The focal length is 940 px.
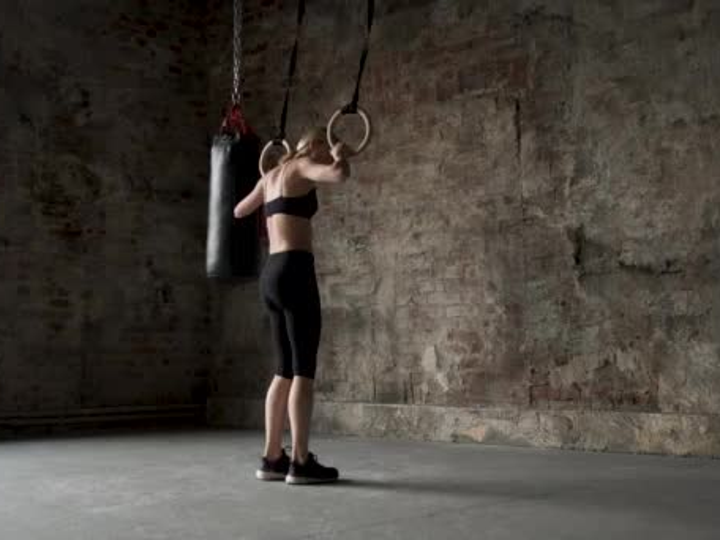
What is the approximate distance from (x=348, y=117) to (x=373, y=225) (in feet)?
2.68

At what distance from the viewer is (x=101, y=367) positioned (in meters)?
7.16

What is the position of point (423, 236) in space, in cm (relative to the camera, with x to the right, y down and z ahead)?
(43, -23, 638)

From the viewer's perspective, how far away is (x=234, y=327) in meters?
7.61

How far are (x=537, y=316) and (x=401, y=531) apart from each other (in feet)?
9.39

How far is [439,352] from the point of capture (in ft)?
20.5

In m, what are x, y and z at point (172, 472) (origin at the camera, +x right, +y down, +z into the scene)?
(-0.92, 1.00, 4.64)

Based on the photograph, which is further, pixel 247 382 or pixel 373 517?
pixel 247 382

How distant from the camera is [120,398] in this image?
7247 millimetres

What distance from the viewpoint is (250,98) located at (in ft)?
25.1

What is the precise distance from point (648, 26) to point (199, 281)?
408 centimetres

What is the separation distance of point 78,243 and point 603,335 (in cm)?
394

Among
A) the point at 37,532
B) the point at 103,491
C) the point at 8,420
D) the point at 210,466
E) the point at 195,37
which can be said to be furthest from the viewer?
the point at 195,37

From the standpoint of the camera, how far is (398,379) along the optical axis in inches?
254

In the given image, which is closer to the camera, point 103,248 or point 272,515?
point 272,515

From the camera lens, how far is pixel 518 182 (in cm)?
591

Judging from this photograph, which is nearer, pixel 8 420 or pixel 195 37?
pixel 8 420

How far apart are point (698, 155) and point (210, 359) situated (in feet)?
13.9

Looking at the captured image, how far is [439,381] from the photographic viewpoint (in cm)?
623

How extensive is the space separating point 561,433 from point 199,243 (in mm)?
3583

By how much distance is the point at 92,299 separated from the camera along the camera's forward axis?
7145 millimetres

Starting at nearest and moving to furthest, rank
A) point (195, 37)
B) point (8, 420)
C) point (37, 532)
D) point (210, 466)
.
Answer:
point (37, 532) → point (210, 466) → point (8, 420) → point (195, 37)

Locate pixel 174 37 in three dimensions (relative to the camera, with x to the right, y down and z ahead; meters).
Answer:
(-1.54, -1.94, 7.81)
